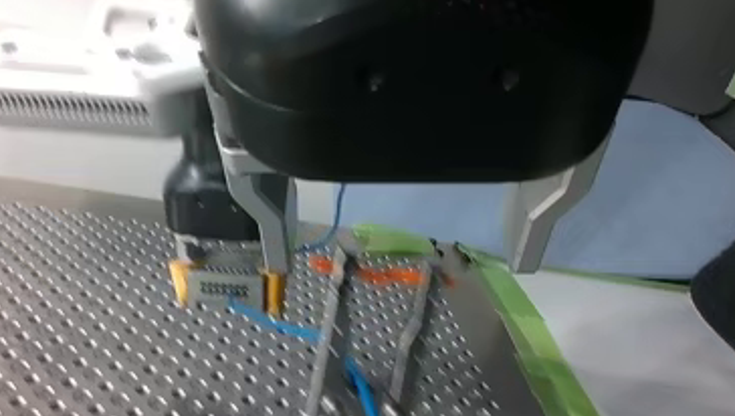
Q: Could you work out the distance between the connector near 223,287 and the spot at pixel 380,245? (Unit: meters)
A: 0.290 m
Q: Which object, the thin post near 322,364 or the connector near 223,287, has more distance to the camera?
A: the connector
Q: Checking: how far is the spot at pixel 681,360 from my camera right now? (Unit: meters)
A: 0.539 m
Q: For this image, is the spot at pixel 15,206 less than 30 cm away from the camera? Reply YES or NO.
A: NO
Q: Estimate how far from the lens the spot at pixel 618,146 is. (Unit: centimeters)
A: 97.0 cm
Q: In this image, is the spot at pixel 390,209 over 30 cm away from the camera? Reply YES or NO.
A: YES
